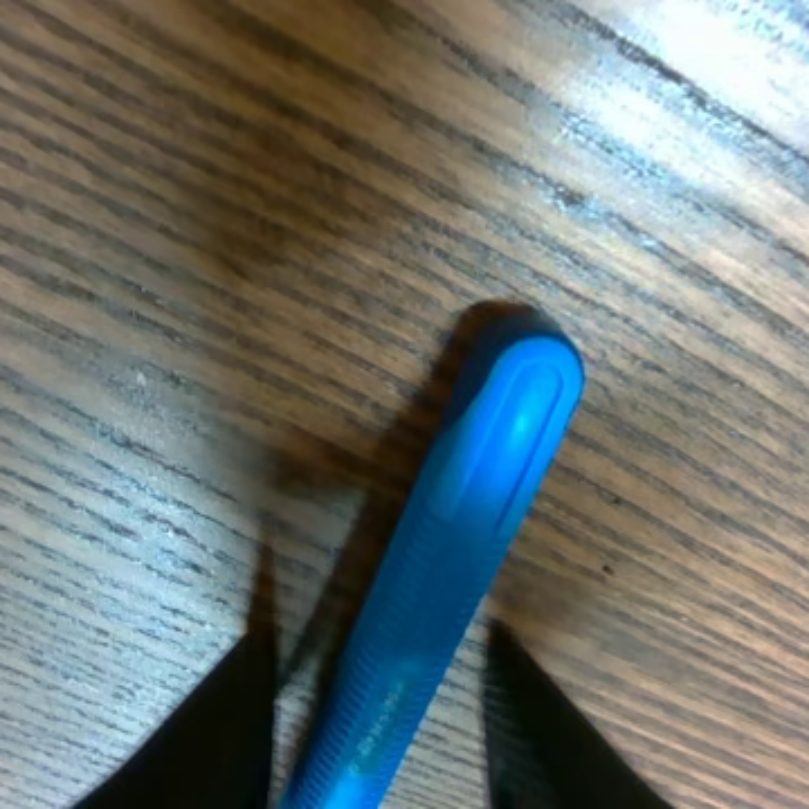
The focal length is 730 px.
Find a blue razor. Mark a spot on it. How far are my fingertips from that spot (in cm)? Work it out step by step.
Where the fingertips would meet: pixel (374, 665), depth ≈ 9.5 cm
Blue razor: pixel (522, 374), depth ≈ 6.5 cm
Forward = object depth − fingertip depth = 6.5 − 9.5 = -3.0 cm
Right of the fingertips ≈ 1.3 cm
Down from the fingertips ≈ -3.7 cm
Total distance = √(forward² + right² + down²) = √((-3.0)² + 1.3² + (-3.7)²) = 4.9 cm
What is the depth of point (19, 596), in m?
0.09
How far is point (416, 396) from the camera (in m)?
0.08
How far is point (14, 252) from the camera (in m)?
0.07
